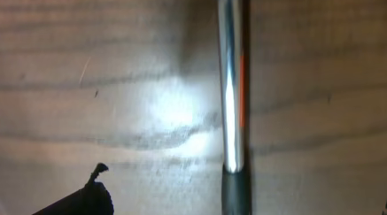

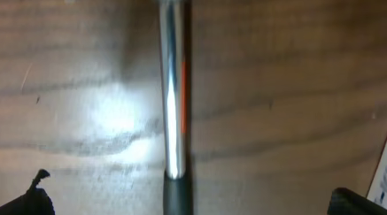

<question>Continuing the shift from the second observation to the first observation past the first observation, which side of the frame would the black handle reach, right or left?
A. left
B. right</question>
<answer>B</answer>
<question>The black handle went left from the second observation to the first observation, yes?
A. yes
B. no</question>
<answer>B</answer>
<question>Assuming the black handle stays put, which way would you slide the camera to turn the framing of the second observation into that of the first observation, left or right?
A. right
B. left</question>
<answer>B</answer>
